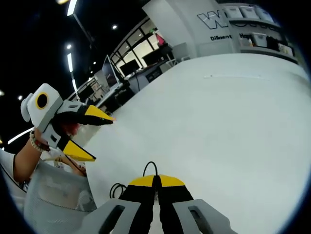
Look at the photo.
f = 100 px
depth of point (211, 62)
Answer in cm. Approximately 51.2 cm.
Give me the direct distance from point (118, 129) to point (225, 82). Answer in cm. Somewhere around 43.8 cm.
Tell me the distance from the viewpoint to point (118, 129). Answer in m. The camera is 0.390 m from point (118, 129).
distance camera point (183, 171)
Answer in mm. Looks like 152 mm.
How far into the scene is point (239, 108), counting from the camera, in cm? The camera is 17.8 cm from point (239, 108).
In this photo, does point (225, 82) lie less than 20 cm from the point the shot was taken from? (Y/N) N
